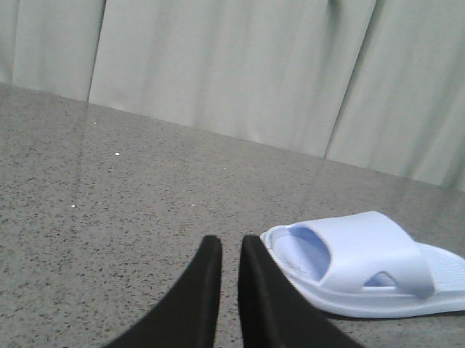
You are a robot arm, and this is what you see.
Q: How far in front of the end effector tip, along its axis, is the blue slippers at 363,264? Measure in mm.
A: roughly 134 mm
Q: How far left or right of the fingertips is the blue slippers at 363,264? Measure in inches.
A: right by 4.1 in
